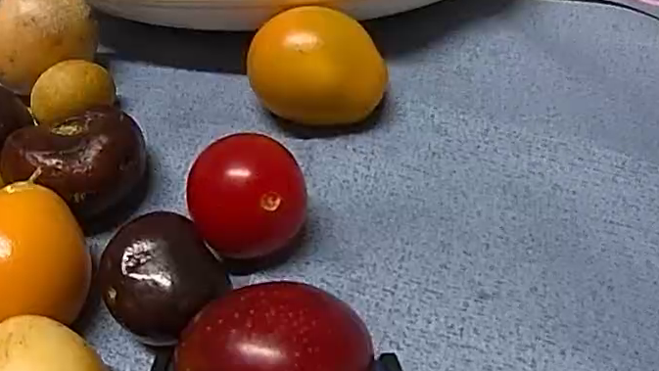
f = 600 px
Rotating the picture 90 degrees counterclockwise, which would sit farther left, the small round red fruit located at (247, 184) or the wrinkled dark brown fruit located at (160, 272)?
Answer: The small round red fruit.
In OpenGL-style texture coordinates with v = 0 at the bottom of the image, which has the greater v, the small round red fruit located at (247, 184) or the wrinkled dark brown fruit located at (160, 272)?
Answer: The small round red fruit.
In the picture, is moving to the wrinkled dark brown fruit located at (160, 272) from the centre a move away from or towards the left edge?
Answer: Towards.
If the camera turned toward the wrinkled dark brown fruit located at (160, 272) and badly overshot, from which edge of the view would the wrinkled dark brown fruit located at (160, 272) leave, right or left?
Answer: Right.
